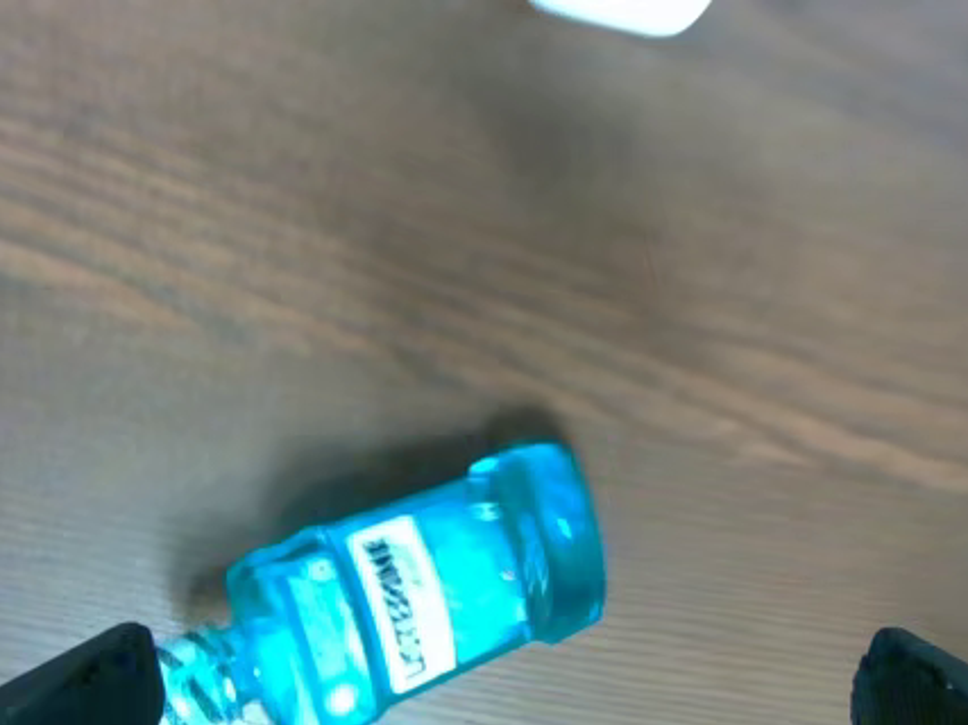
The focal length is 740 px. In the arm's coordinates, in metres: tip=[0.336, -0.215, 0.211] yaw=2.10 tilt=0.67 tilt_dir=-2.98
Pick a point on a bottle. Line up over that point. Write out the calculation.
Bottle: pixel (413, 599)
Going straight down, the gripper lands at: (367, 580)
Error right in the picture ≈ 0.016 m
Error up in the picture ≈ -0.007 m
Picture right, in the arm's axes = (cos(yaw), sin(yaw)) = (cos(2.10), sin(2.10)) = (-0.505, 0.863)
Picture up, in the arm's axes = (-sin(yaw), cos(yaw)) = (-0.863, -0.505)
Move = error right * picture right + error up * picture up = 0.016 * (-0.505, 0.863) + (-0.007) * (-0.863, -0.505) = (-0.002, 0.017) m
Goal = tip + move = (0.336, -0.215) + (-0.002, 0.017) = (0.334, -0.198) m
Length of the move = sqrt((-0.002)^2 + 0.017^2) = 0.017 m
Lined up before the move (within 0.02 m)? 0.017 < 0.02, so yes
